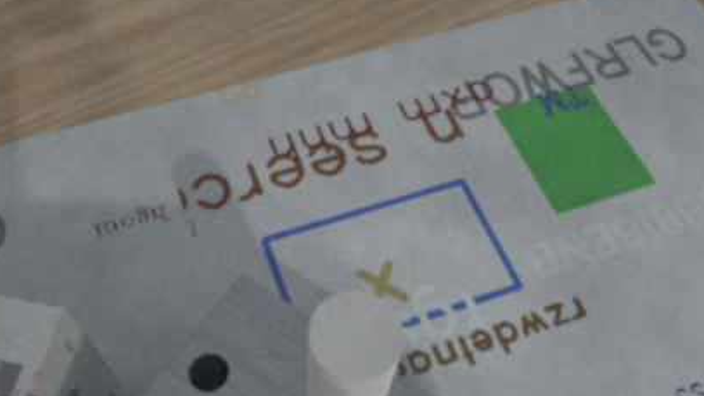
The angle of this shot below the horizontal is 57 deg.
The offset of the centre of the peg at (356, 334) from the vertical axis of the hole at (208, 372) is 4.1 centimeters.
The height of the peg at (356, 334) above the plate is 5.5 centimeters.
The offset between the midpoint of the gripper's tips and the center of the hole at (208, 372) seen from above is 5.6 centimeters.
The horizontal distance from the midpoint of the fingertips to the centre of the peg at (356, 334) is 4.2 centimeters.
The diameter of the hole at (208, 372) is 1.2 centimeters.
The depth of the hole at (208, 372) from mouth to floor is 2.0 centimeters.
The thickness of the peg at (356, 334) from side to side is 2.1 centimeters.
